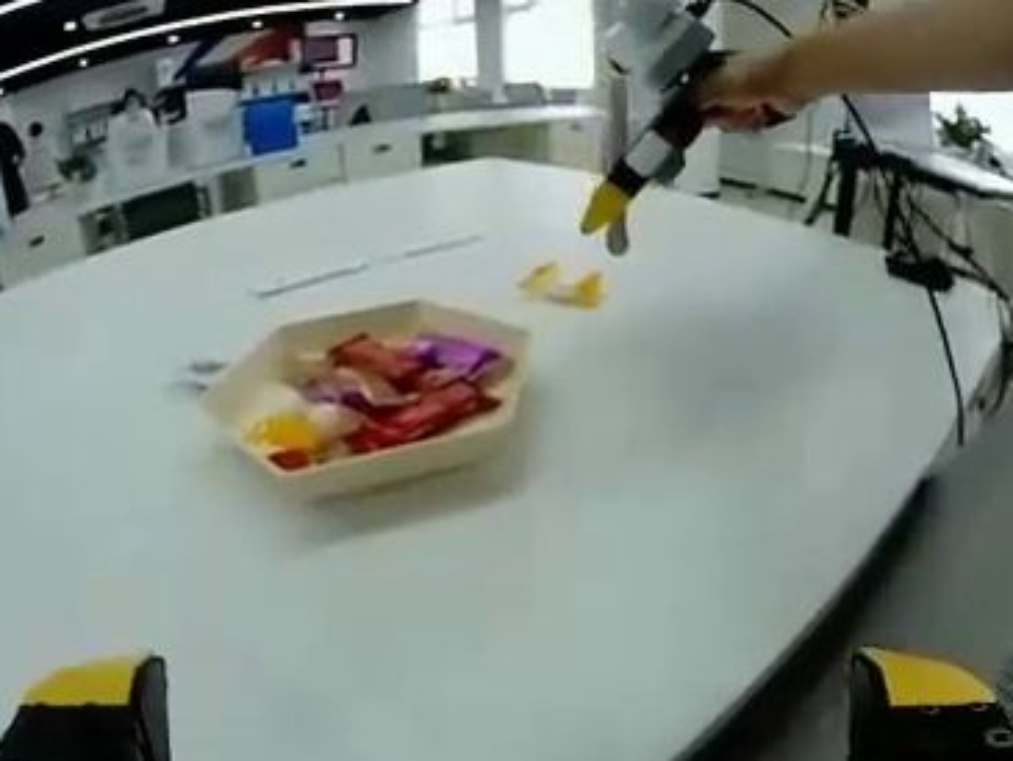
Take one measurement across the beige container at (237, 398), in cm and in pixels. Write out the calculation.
True size ≈ 20.0 cm
Edge pixels: (219, 426), (525, 370)
Apparent size = √((525 - 219)² + (426 - 370)²) = 311 px
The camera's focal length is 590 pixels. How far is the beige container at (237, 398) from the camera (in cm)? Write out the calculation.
Distance = focal length × true size / apparent size = 590 × 20.0 / 311 = 37.9 cm
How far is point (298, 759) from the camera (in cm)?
17.2
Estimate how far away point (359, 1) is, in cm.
502.0
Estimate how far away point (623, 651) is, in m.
0.213
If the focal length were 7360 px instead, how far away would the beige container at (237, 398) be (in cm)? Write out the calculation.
Distance = focal length × true size / apparent size = 7360 × 20.0 / 311 = 473.3 cm
